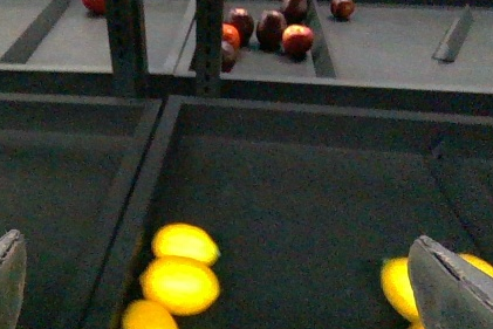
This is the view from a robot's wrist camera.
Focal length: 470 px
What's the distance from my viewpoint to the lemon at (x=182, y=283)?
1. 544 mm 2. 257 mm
1
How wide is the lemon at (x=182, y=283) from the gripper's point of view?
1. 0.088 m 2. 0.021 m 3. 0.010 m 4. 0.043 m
1
